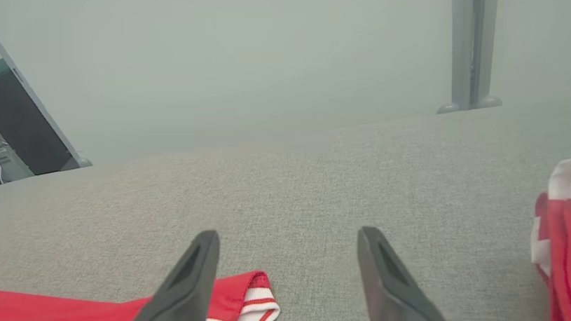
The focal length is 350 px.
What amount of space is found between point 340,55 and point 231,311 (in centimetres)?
56.9

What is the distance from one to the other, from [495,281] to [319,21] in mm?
558

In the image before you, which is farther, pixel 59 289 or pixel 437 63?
pixel 437 63

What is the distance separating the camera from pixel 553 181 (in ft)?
0.514

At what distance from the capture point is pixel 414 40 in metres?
0.633

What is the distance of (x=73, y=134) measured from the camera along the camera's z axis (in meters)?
0.942

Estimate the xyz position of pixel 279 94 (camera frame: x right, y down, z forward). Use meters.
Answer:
(-0.013, -0.134, 0.744)

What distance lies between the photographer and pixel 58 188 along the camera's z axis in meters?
0.500

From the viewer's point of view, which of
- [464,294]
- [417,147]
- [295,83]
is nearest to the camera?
[464,294]

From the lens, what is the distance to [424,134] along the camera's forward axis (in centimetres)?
36.9

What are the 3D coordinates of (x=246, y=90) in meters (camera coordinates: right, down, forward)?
(-0.083, -0.146, 0.756)

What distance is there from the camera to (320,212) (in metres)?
0.287

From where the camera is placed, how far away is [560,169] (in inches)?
6.07

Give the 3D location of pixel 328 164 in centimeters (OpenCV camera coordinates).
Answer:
(4.3, 0.5, 35.4)

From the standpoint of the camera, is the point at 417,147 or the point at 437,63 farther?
the point at 437,63

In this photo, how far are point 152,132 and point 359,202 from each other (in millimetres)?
718

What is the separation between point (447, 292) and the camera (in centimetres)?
19.8

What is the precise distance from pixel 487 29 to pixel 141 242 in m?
0.622

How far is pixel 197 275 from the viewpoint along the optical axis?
84 millimetres

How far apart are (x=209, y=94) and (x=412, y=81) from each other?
42.0 centimetres

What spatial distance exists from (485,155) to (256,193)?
0.690 ft

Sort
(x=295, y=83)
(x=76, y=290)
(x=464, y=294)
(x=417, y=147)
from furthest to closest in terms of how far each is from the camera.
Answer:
(x=295, y=83) > (x=417, y=147) > (x=76, y=290) > (x=464, y=294)
